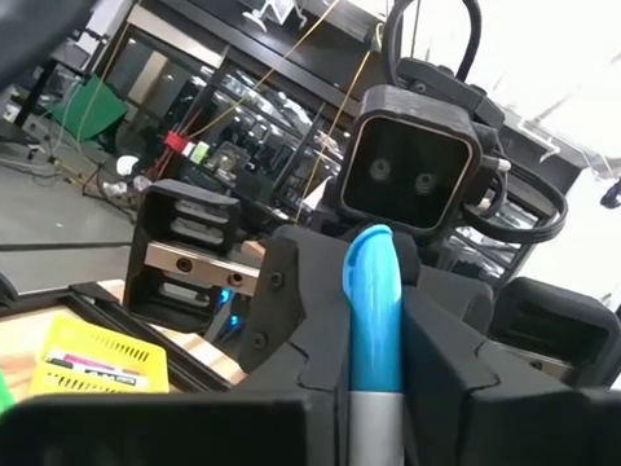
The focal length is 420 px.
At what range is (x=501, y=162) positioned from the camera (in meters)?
0.165

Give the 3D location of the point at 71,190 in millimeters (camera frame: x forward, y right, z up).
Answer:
(4085, -2251, 397)

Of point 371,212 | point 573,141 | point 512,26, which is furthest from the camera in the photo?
point 573,141

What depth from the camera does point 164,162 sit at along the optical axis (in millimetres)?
4373

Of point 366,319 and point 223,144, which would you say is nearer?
point 366,319

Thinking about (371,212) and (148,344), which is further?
(148,344)

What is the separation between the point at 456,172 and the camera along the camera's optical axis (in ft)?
0.527

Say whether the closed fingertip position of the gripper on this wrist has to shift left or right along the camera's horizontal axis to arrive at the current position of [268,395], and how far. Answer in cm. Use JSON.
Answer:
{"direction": "left", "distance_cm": 2.1}

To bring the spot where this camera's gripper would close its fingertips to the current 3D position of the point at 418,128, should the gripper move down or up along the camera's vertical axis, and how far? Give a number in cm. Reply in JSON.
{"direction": "up", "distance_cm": 5.9}

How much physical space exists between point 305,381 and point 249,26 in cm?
531.9

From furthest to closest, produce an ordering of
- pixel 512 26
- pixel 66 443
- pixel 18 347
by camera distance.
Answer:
pixel 512 26 → pixel 18 347 → pixel 66 443

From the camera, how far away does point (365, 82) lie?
4.547 metres

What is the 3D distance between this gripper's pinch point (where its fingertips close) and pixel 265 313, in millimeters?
50

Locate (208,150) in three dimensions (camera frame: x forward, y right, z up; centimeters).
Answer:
(438.9, -103.9, 84.4)

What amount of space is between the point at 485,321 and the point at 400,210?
0.184 ft

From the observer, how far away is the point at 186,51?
488.1 cm

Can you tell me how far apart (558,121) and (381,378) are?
195.28 inches

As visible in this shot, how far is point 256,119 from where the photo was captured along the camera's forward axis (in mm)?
4667

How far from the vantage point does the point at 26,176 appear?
3784mm

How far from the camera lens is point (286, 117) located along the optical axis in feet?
15.214

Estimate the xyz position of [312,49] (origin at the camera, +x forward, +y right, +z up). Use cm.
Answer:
(466.1, 2.6, 203.0)

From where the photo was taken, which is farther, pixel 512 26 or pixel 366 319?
pixel 512 26

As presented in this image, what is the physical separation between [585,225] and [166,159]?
4.382m

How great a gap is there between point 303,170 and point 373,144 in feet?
14.498

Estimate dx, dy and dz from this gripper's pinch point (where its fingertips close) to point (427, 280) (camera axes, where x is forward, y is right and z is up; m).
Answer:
(0.029, 0.022, 0.004)

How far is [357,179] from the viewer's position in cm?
16.7

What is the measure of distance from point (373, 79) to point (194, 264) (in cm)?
475.8
